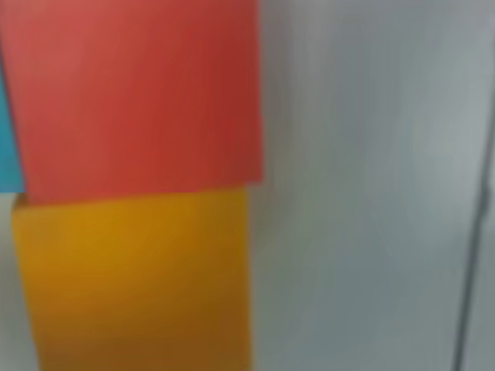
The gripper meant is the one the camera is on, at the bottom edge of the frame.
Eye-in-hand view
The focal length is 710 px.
What's the image-vertical offset of the red block at pixel (129,45) from the gripper's line in the wrist camera?
up: 5.1 cm
Is the red block at pixel (129,45) left or right of the gripper, and by how much?
left: 1.5 cm
How far ahead of your fingertips is the red block at pixel (129,45), counting only the way the gripper faces?
approximately 1.1 cm
